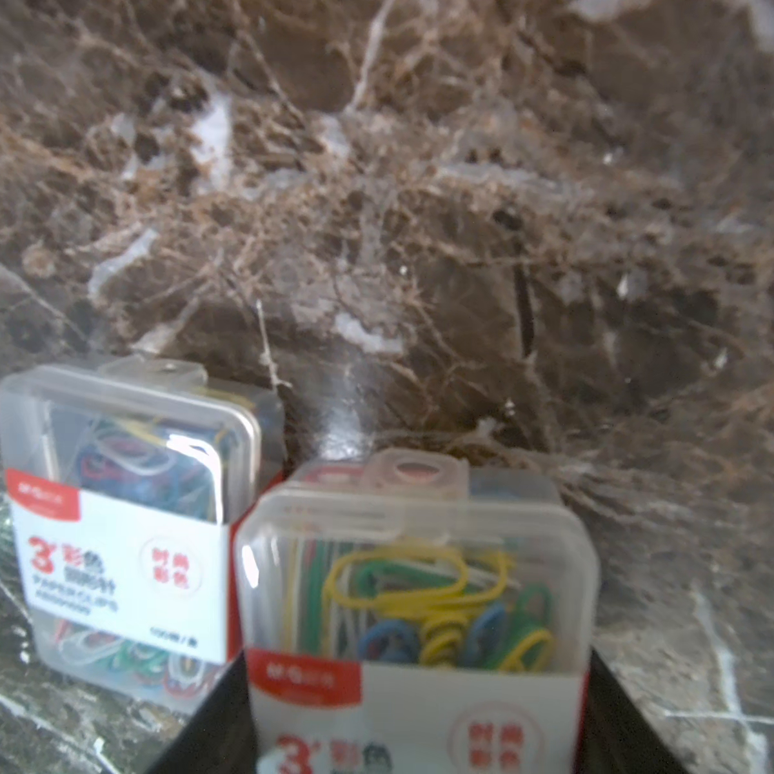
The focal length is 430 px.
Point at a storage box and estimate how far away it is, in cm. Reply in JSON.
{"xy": [435, 638], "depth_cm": 6.0}
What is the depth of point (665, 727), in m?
0.10
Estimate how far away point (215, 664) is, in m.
0.09
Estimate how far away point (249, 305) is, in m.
0.09
